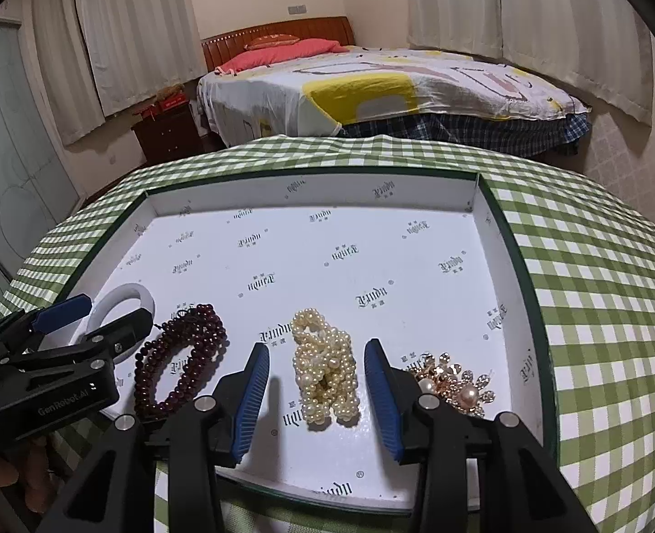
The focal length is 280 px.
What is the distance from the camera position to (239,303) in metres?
0.168

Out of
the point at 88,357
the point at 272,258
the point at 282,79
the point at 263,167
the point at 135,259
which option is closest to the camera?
the point at 88,357

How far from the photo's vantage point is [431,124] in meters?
0.473

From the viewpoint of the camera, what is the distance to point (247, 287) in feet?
0.581

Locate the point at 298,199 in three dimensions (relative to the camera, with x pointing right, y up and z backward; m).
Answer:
(-0.024, 0.057, -0.233)

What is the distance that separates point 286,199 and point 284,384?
0.158m

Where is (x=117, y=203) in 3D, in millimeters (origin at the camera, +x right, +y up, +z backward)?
(-324, 104, -337)

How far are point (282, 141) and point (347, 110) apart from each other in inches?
4.95

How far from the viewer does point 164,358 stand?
0.139m

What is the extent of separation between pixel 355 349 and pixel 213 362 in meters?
0.079

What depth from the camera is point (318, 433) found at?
0.358 feet

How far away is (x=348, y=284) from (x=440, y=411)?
10.8 cm

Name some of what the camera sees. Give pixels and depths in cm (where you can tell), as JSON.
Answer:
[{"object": "pearl bracelet", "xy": [324, 369]}, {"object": "gold brooch", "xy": [451, 381], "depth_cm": 10.3}, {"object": "green checked cloth", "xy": [597, 310]}]

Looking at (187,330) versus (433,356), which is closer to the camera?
(433,356)

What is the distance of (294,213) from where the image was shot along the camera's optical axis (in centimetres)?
22.8

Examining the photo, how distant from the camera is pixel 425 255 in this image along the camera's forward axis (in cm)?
17.8

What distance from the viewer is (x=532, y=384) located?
3.55 inches

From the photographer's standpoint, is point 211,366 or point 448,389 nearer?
point 448,389
